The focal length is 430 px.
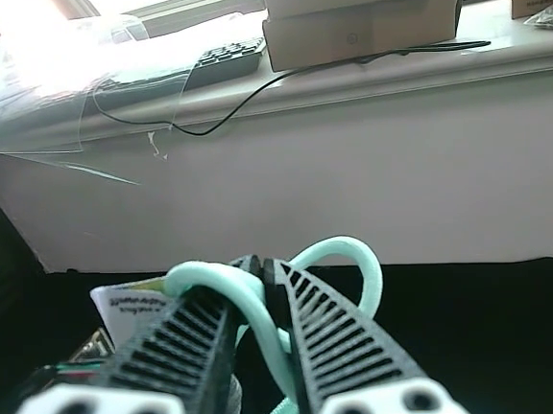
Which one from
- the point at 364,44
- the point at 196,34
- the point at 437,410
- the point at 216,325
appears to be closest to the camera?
the point at 437,410

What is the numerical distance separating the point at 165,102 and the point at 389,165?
227mm

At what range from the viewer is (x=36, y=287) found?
0.696m

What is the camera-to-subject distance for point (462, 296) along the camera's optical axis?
1.608 feet

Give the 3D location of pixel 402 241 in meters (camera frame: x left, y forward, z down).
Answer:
(-0.136, 0.463, 0.037)

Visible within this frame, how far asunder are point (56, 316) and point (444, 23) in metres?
0.631

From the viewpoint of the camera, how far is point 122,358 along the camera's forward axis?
92 millimetres

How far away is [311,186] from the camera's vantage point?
1.469 feet

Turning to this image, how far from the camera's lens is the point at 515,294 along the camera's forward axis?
467 millimetres

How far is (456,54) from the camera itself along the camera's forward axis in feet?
1.085

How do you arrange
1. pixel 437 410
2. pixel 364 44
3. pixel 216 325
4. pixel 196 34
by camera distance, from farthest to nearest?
pixel 196 34 → pixel 364 44 → pixel 216 325 → pixel 437 410

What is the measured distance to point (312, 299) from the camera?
0.110 meters

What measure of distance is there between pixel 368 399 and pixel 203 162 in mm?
404

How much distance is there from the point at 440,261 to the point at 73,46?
49.6cm

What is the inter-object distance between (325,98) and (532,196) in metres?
0.211

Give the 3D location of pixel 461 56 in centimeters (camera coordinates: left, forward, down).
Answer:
(-14.3, 32.8, -11.7)

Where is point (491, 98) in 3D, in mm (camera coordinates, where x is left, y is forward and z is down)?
(-174, 345, -89)

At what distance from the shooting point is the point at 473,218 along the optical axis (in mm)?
421

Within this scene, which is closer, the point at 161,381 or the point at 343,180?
the point at 161,381

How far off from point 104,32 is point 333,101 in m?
0.327

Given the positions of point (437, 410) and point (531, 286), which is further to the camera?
point (531, 286)

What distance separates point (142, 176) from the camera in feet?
1.633

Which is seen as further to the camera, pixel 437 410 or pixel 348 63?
pixel 348 63
